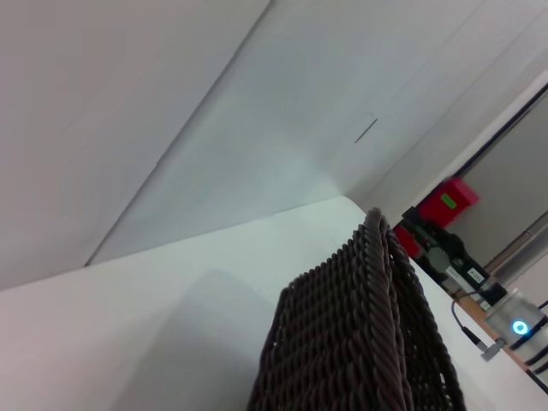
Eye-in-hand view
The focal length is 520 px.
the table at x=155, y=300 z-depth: 45.1 cm.
